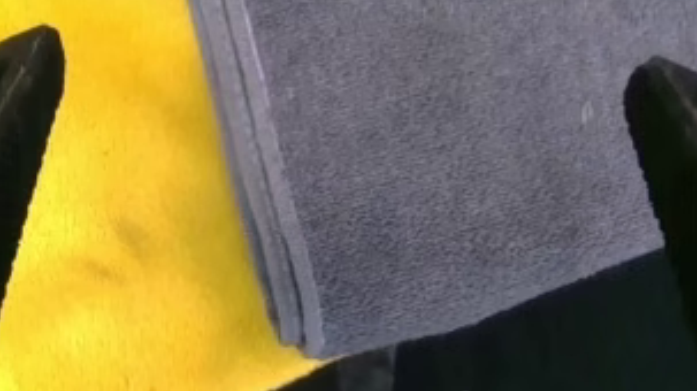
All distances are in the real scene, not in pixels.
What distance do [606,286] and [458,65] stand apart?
10.3cm

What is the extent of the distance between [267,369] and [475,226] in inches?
3.17

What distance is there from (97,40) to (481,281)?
14.2 cm

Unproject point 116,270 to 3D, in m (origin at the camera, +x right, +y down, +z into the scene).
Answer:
(-0.072, 0.023, 0.224)

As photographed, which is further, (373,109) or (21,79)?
(373,109)

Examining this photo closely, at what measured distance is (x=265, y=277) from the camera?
0.751 feet

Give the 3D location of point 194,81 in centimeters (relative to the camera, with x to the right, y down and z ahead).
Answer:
(-4.8, -3.5, 22.5)

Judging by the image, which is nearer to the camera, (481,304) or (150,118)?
(150,118)

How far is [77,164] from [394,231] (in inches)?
3.89

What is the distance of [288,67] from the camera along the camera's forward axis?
8.57 inches

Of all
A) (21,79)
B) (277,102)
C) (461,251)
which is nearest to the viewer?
(21,79)

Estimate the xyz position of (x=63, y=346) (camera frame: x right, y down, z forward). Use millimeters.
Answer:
(-87, 46, 220)

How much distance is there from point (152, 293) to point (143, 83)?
65mm

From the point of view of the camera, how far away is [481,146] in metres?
0.247

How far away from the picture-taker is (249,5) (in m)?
0.210

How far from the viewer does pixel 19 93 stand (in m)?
0.099

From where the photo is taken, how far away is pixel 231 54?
0.211m

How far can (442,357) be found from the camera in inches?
10.54

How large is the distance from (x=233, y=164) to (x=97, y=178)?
4.1 centimetres

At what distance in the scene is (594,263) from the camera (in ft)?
0.873

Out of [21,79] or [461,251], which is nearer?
[21,79]

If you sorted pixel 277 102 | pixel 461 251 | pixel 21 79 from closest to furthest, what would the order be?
1. pixel 21 79
2. pixel 277 102
3. pixel 461 251

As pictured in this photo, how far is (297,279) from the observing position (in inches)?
8.55
